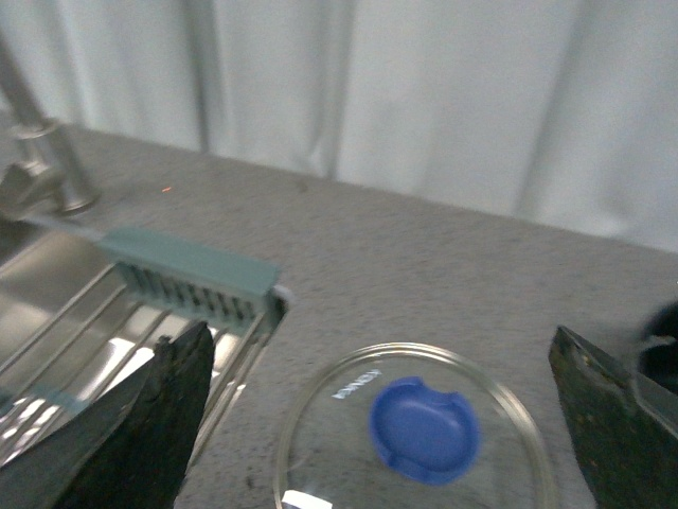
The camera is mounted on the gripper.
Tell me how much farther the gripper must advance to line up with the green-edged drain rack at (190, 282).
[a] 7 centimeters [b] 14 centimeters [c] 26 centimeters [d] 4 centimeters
c
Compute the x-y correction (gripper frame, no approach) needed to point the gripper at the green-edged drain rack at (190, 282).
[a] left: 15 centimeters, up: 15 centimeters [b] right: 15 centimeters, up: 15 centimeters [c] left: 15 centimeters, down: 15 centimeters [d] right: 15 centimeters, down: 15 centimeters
c
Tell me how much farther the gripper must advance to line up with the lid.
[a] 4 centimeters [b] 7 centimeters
b
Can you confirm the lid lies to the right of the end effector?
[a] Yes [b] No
a
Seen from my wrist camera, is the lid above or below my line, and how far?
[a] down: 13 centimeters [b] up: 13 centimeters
a
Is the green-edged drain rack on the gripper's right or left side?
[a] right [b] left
b
